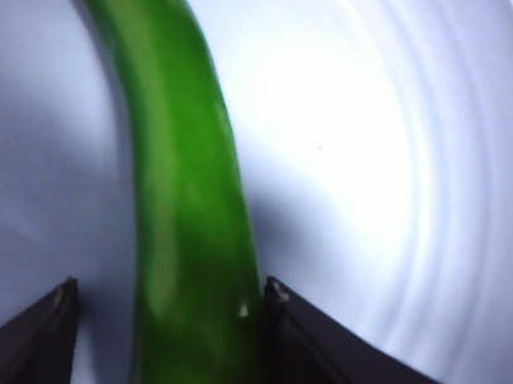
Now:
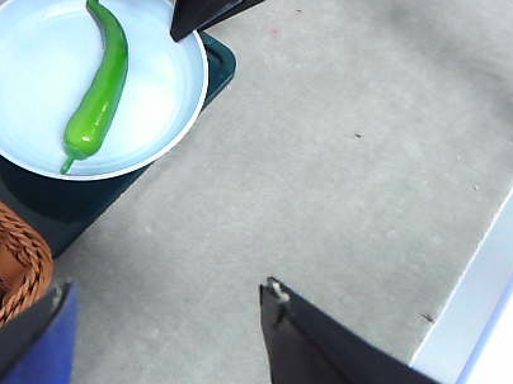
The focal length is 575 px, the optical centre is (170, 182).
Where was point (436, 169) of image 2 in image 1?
out of view
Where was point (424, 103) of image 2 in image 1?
out of view
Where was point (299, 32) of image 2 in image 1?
out of view
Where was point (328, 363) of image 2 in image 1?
on the gripper
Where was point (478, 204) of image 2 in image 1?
out of view
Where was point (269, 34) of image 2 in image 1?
out of view
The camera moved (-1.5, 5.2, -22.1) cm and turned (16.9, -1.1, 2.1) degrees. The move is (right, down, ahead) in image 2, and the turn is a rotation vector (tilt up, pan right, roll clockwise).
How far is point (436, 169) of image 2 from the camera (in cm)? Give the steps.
Match in image 1: out of view, so can't triangulate
Estimated depth ≈ 48.6 cm
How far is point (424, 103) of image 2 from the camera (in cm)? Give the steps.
Match in image 1: out of view, so can't triangulate
Estimated depth ≈ 51.6 cm
